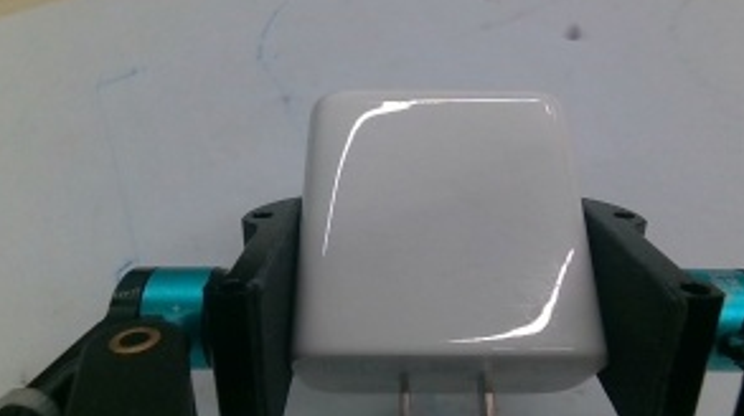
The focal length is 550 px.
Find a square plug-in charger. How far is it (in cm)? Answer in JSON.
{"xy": [445, 305], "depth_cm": 8.3}
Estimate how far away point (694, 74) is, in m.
0.17
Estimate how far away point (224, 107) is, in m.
0.17
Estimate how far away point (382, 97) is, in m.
0.10
